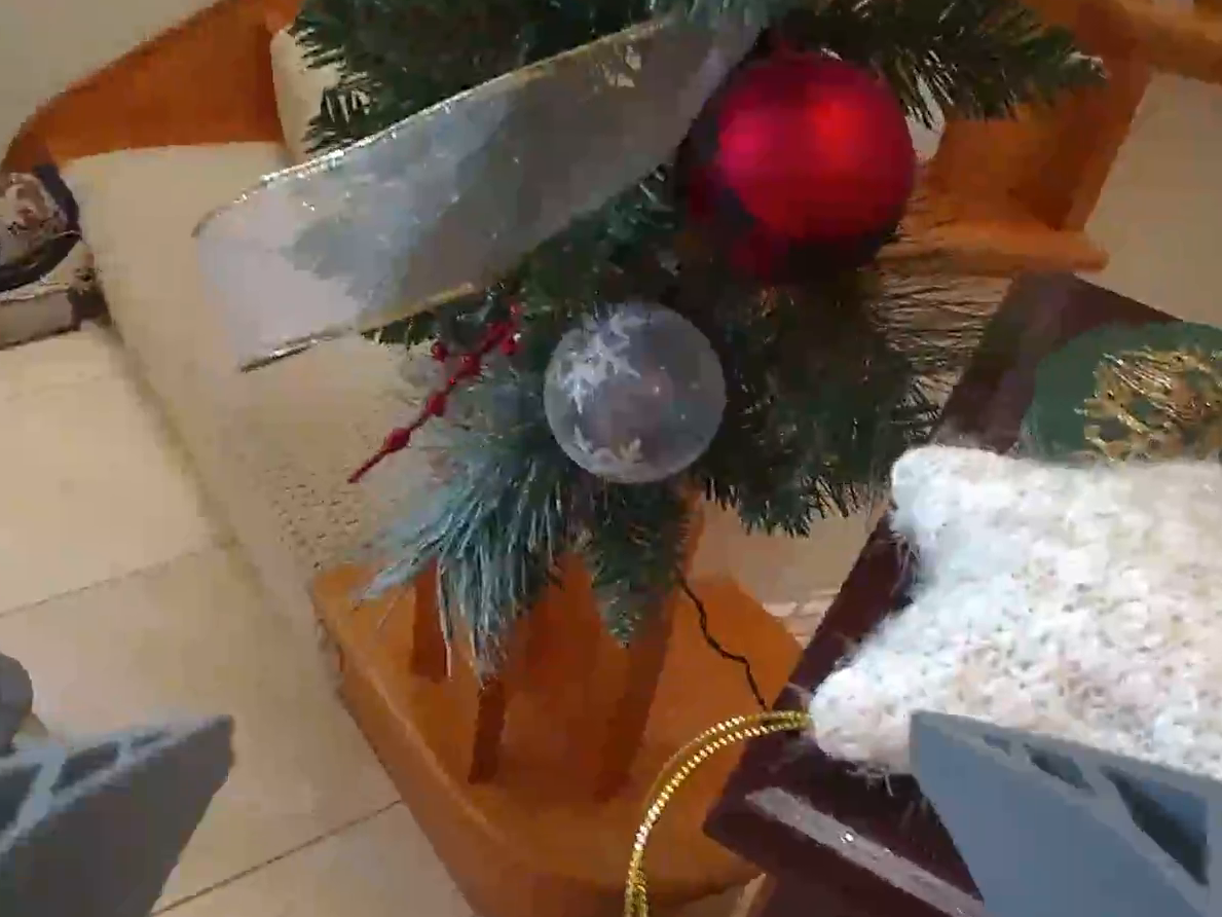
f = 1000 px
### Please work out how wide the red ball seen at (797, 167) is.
My estimate is 3.1in.

